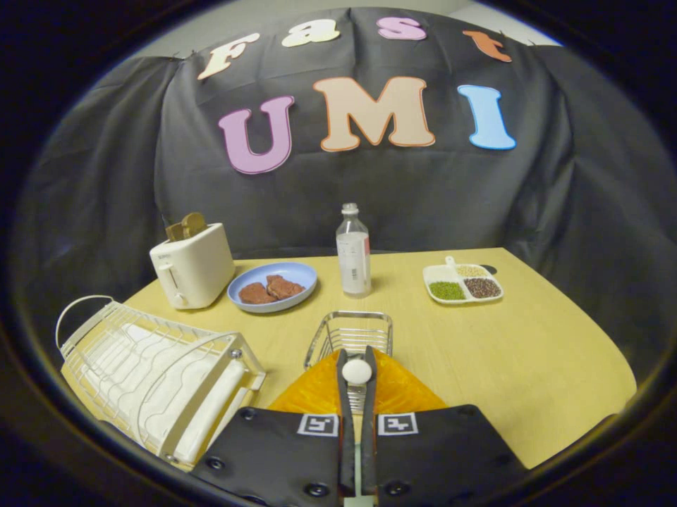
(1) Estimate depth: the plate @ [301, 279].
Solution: 52.8 centimetres.
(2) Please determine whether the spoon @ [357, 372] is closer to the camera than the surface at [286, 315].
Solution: Yes.
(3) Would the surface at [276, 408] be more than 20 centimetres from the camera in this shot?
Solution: No.
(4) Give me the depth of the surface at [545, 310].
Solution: 28.9 centimetres.
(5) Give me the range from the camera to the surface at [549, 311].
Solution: 28.2 centimetres.
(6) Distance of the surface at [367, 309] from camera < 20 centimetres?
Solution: No.
